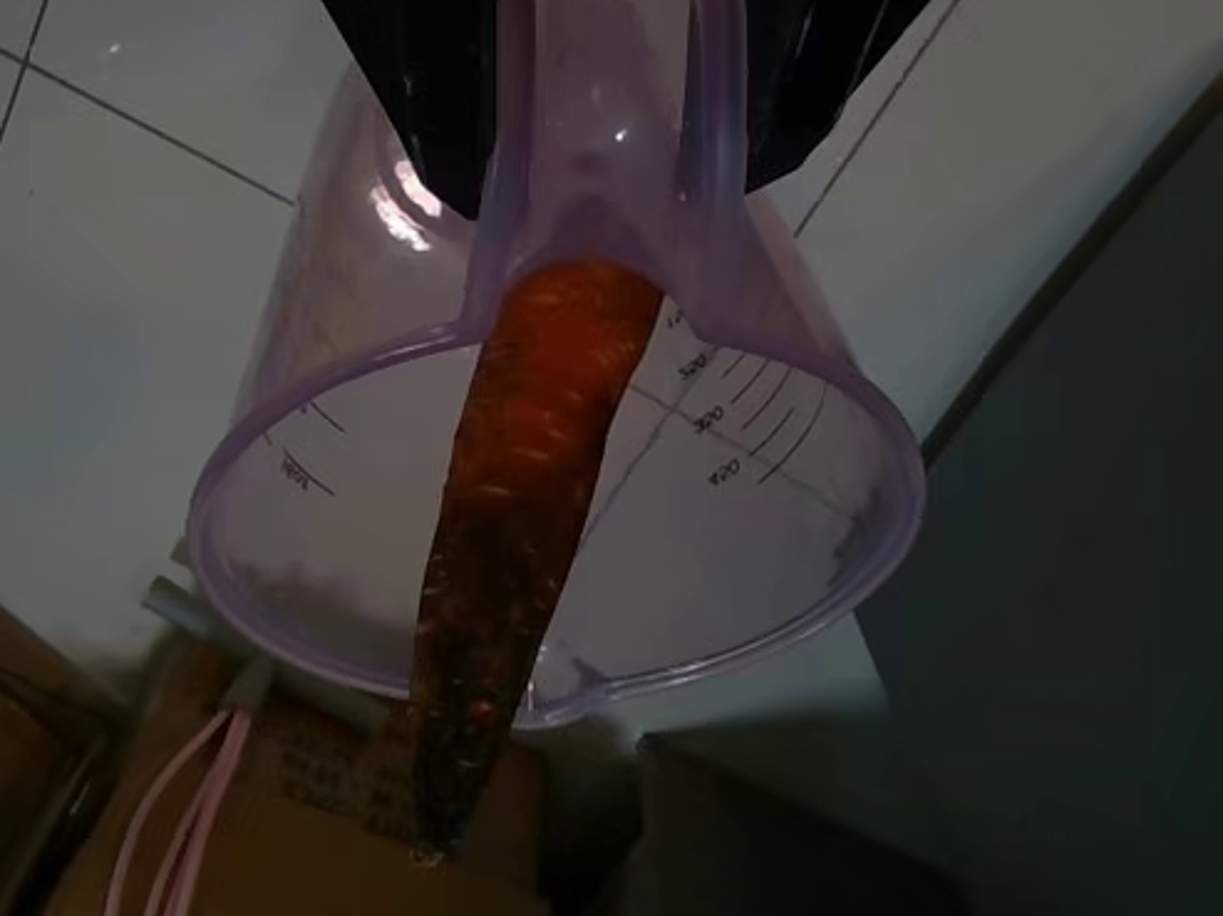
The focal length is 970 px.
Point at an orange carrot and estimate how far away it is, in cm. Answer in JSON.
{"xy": [519, 472], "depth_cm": 8.8}
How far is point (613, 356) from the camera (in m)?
0.087
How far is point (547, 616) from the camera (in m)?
0.099
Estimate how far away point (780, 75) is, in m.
0.079
